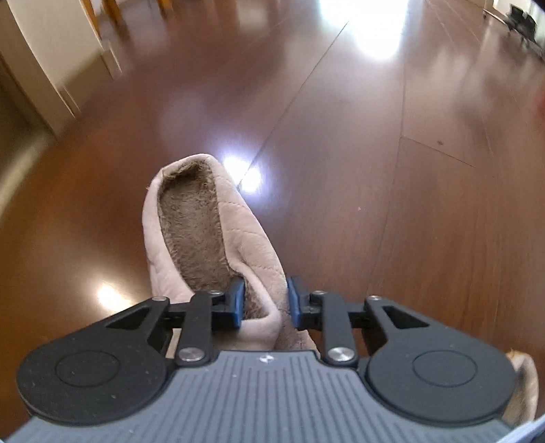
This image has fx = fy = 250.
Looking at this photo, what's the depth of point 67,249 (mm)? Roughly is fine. About 268 millimeters.
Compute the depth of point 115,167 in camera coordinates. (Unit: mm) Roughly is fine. About 321 millimeters.
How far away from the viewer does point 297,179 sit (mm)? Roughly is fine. About 260 millimeters.
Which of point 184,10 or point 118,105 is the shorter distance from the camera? Point 118,105.
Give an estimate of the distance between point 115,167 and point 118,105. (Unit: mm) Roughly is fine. About 196 millimeters.
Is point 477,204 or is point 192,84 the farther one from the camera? Point 192,84.
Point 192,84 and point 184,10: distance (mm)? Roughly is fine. About 741 millimeters.
